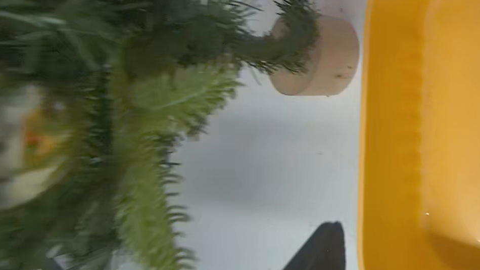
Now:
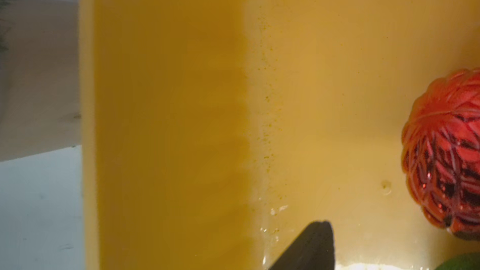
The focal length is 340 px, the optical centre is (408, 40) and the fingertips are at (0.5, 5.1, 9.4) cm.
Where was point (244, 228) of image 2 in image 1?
[416, 146]
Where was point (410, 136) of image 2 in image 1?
out of view
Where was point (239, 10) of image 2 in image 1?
[421, 20]
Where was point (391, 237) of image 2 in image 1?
out of view
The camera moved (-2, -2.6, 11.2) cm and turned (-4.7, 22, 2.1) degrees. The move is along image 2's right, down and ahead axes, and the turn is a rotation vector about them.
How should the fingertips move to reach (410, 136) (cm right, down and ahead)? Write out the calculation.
Match in image 1: out of view, so can't triangulate
Depth ≈ 12.1 cm
Right of the camera ≈ 0.1 cm
Down from the camera ≈ 3.2 cm
Offset = (right, down, depth) − fingertips = (0.1, 3.2, 12.1) − (0.5, 5.1, 9.4) = (-0.4, -1.9, 2.7) cm
Would closing now pinch that exact spot? no
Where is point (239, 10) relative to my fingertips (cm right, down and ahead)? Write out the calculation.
Match in image 1: (421, 20)
Lens distortion: small
With the camera's turn undone = (421, 20) rotated by (4.7, -22, -2.1) degrees = (284, -9)
Disparity in x = 284 − 239 = 45 px
Pixels from centre = 284 − 408 = -124 px
Depth = (focal length × move right − pixels from centre × move ahead) / disparity = (340 × (-2) − (-124) × 11.2) / 45 = (-680 − (-1388.8)) / 45 = 708.8 / 45 = 15.8 cm
Right of the camera = (x − centre x) × depth / focal length = (239 − 408) × 15.8 / 340 = -7.9 cm
Down from the camera = (y − centre y) × depth / focal length = (10 − 40) × 15.8 / 340 = -1.4 cm
Offset = (right, down, depth) − fingertips = (-7.9, -1.4, 15.8) − (0.5, 5.1, 9.4) = (-8.4, -6.5, 6.4) cm
Would closing now pinch that exact spot? no
